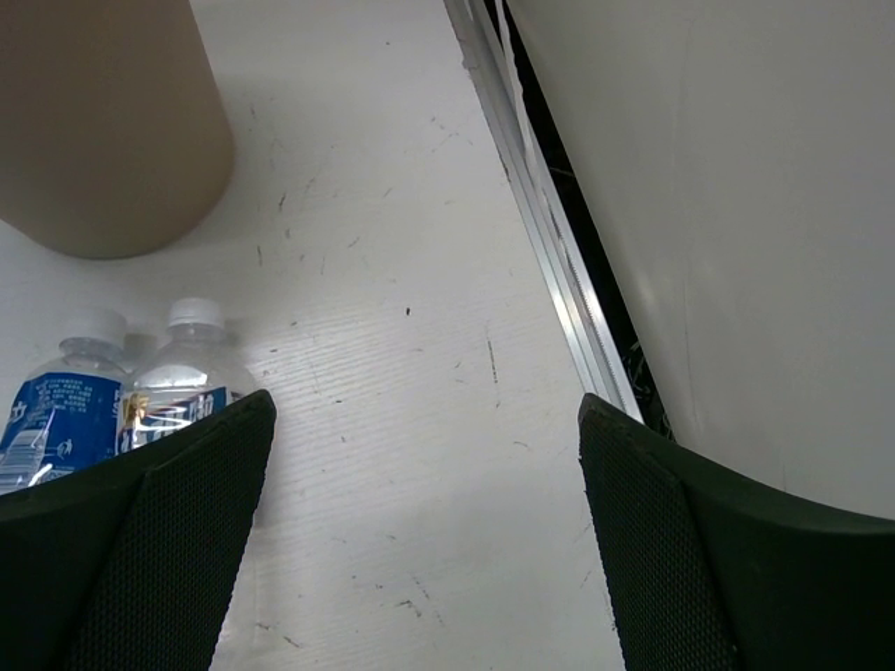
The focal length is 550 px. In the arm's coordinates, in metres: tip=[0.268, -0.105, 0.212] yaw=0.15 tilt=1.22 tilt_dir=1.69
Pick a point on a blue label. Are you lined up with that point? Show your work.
Blue label: pixel (63, 415)
Going straight down, the gripper lands at: (409, 476)
Error right in the image: about -0.176 m
Error up in the image: about 0.021 m
Image right, in the arm's axes = (cos(yaw), sin(yaw)) = (cos(0.15), sin(0.15)) = (0.989, 0.149)
Image up, in the arm's axes = (-sin(yaw), cos(yaw)) = (-0.149, 0.989)
Move = error right * image right + error up * image up = -0.176 * (0.989, 0.149) + 0.021 * (-0.149, 0.989) = (-0.177, -0.005) m
Goal = tip + move = (0.268, -0.105) + (-0.177, -0.005) = (0.091, -0.110) m
Length of the move = sqrt((-0.177)^2 + (-0.005)^2) = 0.177 m
Lined up (within 0.02 m)? 0.177 >= 0.02, so no
